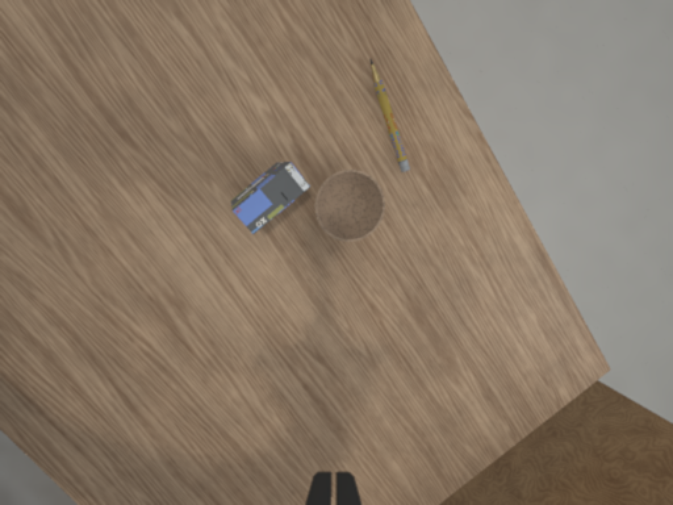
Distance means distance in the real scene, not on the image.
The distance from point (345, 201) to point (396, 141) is 9.4 cm.
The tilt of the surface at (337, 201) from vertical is 90 deg.
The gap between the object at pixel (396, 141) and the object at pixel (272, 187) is 12.8 cm.
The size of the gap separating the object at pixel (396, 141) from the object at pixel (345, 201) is 4.5 cm.
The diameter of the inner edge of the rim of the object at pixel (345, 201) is 7.7 cm.
